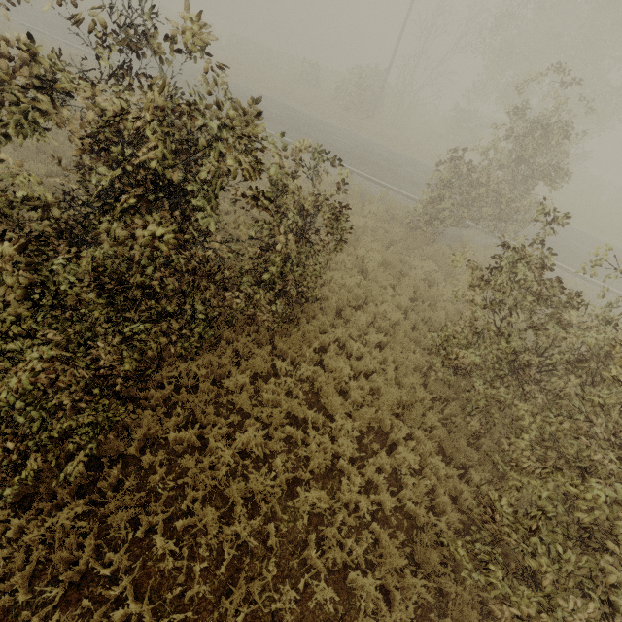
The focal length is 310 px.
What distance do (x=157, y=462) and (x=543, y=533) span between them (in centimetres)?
542

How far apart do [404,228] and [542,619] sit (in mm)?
11992

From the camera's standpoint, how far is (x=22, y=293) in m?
2.20

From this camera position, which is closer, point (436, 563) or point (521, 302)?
point (436, 563)

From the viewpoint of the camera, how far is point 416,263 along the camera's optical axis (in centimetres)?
1081

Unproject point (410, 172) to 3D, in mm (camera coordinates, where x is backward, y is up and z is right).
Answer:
(-18562, 8266, 5946)

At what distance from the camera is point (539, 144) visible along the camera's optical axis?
1018cm

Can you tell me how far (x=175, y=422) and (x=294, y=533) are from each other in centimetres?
274

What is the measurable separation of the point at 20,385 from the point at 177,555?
363 centimetres

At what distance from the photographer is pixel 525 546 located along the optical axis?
3.63 meters

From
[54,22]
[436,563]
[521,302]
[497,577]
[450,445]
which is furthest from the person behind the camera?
[54,22]

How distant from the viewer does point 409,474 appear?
609 cm

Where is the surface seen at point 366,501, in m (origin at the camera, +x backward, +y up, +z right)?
(-5.28, -3.24, 0.95)

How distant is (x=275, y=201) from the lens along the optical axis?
636 cm

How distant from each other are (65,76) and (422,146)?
84.8ft

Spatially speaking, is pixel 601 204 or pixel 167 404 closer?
pixel 167 404

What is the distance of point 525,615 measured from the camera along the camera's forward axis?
342 cm

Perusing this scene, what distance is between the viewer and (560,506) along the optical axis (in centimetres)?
398

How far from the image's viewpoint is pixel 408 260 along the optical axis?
11.4 metres

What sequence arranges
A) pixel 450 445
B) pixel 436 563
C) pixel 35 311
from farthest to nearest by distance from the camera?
pixel 450 445
pixel 436 563
pixel 35 311

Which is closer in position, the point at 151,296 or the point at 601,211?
the point at 151,296
